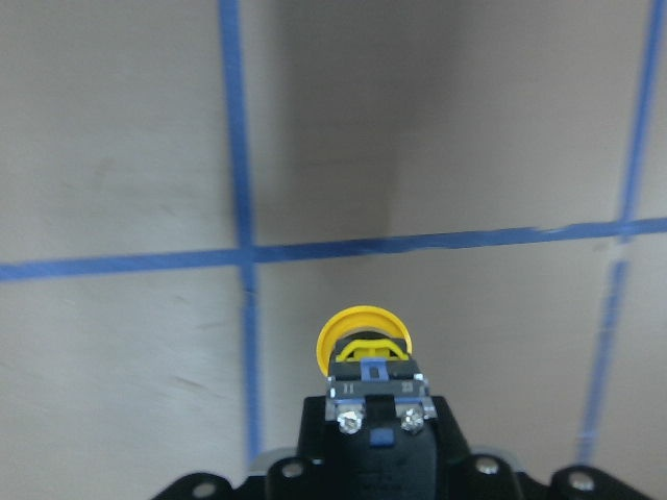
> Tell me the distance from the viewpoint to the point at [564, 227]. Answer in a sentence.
The picture puts the point at [564, 227] at a depth of 32.6 centimeters.
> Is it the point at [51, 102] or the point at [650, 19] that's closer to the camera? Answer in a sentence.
In the depth comparison of the point at [51, 102] and the point at [650, 19], the closer one is the point at [51, 102].
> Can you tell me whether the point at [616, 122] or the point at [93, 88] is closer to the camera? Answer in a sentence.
Of the point at [616, 122] and the point at [93, 88], the lower depth value goes to the point at [93, 88].
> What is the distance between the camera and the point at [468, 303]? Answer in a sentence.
The point at [468, 303] lies at roughly 33.1 centimeters from the camera.
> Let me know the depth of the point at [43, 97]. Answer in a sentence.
The point at [43, 97] appears at a camera distance of 24.6 centimeters.
